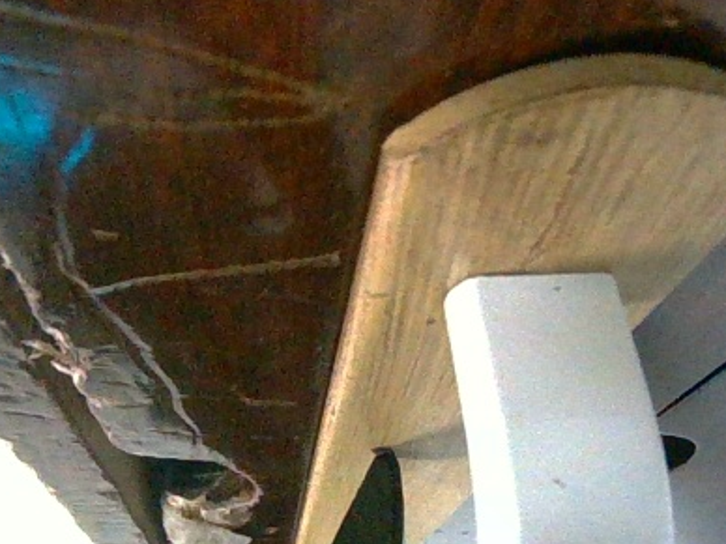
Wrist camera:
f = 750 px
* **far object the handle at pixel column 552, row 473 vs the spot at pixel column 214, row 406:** spot at pixel column 214, row 406
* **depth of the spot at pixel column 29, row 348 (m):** 0.08
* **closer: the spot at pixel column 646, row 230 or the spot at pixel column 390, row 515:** spot at pixel column 646, row 230
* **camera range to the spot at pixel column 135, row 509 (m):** 0.14
